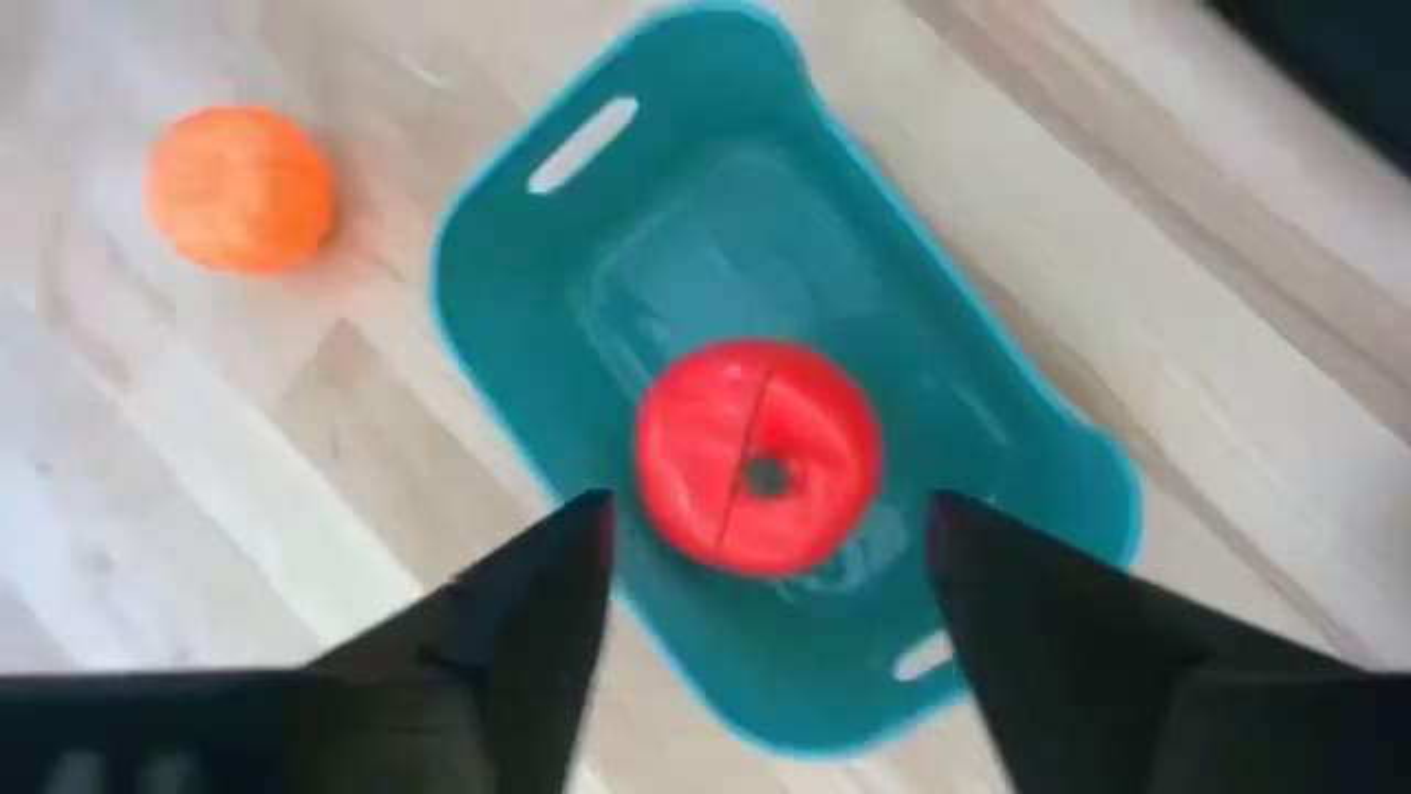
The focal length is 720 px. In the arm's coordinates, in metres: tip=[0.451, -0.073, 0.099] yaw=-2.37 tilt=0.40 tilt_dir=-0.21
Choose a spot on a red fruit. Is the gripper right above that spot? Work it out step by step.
Red fruit: pixel (757, 455)
Going straight down, the gripper lands at: (807, 491)
Gap right in the picture ≈ -0.011 m
Gap up in the picture ≈ 0.008 m
Picture right, in the arm's axes = (cos(yaw), sin(yaw)) = (cos(-2.37), sin(-2.37)) = (-0.717, -0.697)
Picture up, in the arm's axes = (-sin(yaw), cos(yaw)) = (0.697, -0.717)
Move = gap right * picture right + gap up * picture up = -0.011 * (-0.717, -0.697) + 0.008 * (0.697, -0.717) = (0.013, 0.002) m
Target = tip + move = (0.451, -0.073) + (0.013, 0.002) = (0.464, -0.071) m
Length of the move = sqrt(0.013^2 + 0.002^2) = 0.013 m
Lined up (within 0.02 m)? 0.013 < 0.02, so yes
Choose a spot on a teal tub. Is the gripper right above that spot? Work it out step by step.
Teal tub: pixel (968, 420)
Going straight down, the gripper lands at: (807, 491)
Gap right in the picture ≈ 0.038 m
Gap up in the picture ≈ 0.013 m
Picture right, in the arm's axes = (cos(yaw), sin(yaw)) = (cos(-2.37), sin(-2.37)) = (-0.717, -0.697)
Picture up, in the arm's axes = (-sin(yaw), cos(yaw)) = (0.697, -0.717)
Move = gap right * picture right + gap up * picture up = 0.038 * (-0.717, -0.697) + 0.013 * (0.697, -0.717) = (-0.018, -0.036) m
Target = tip + move = (0.451, -0.073) + (-0.018, -0.036) = (0.433, -0.109) m
Length of the move = sqrt((-0.018)^2 + (-0.036)^2) = 0.040 m
Lined up (within 0.02 m)? 0.040 >= 0.02, so no
